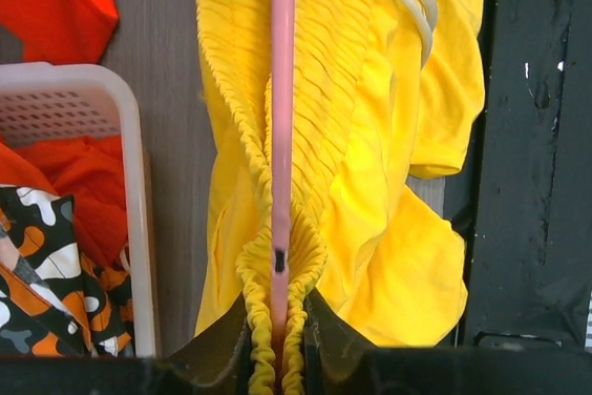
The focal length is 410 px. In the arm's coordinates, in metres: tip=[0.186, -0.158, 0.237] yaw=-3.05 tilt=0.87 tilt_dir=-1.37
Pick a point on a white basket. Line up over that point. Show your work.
White basket: at (35, 102)
Spot straight below the gripper: (282, 289)
Offset right in the picture ~ -0.207 m
Offset up in the picture ~ 0.119 m
Picture right, in the arm's axes = (cos(yaw), sin(yaw)) = (cos(-3.05), sin(-3.05)) = (-0.996, -0.091)
Picture up, in the arm's axes = (-sin(yaw), cos(yaw)) = (0.091, -0.996)
Move = offset right * picture right + offset up * picture up = -0.207 * (-0.996, -0.091) + 0.119 * (0.091, -0.996) = (0.217, -0.100) m
Target = tip + move = (0.186, -0.158) + (0.217, -0.100) = (0.403, -0.258) m
Length of the move = sqrt(0.217**2 + (-0.100)**2) = 0.239 m
Lined up already (within 0.02 m)? 0.239 >= 0.02, so no
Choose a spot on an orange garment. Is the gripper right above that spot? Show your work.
Orange garment: at (63, 21)
Spot straight below the gripper: (282, 289)
Offset right in the picture ~ -0.192 m
Offset up in the picture ~ 0.185 m
Picture right, in the arm's axes = (cos(yaw), sin(yaw)) = (cos(-3.05), sin(-3.05)) = (-0.996, -0.091)
Picture up, in the arm's axes = (-sin(yaw), cos(yaw)) = (0.091, -0.996)
Move = offset right * picture right + offset up * picture up = -0.192 * (-0.996, -0.091) + 0.185 * (0.091, -0.996) = (0.208, -0.167) m
Target = tip + move = (0.186, -0.158) + (0.208, -0.167) = (0.394, -0.325) m
Length of the move = sqrt(0.208**2 + (-0.167)**2) = 0.267 m
Lined up (within 0.02 m)? 0.267 >= 0.02, so no
